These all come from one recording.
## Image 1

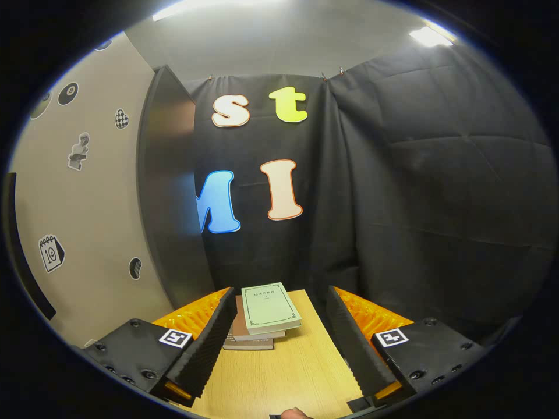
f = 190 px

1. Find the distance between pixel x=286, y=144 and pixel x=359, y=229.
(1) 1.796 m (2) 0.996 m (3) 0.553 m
3
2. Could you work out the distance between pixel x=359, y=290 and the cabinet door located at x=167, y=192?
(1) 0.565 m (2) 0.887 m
2
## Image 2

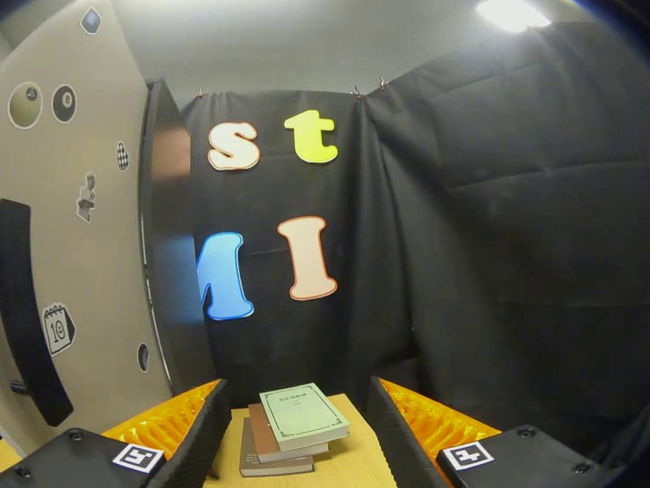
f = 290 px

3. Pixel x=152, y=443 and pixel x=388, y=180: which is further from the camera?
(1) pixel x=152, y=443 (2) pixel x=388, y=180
2
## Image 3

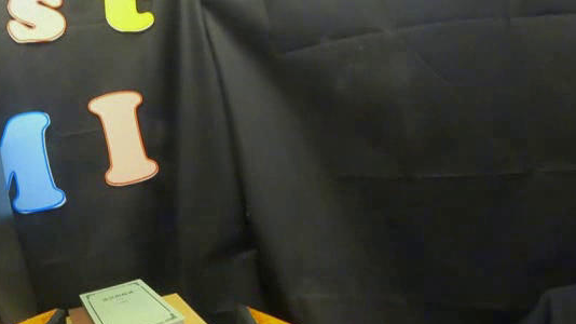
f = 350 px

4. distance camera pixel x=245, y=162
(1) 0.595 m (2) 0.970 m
2
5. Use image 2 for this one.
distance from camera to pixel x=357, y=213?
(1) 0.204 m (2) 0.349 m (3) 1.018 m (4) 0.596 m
3
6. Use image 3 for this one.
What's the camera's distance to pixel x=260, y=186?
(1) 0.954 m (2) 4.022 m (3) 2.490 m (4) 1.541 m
1
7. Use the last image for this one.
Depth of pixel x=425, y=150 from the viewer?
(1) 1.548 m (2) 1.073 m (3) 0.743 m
3
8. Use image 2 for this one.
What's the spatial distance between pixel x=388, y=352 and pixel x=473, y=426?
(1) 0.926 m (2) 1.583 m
1
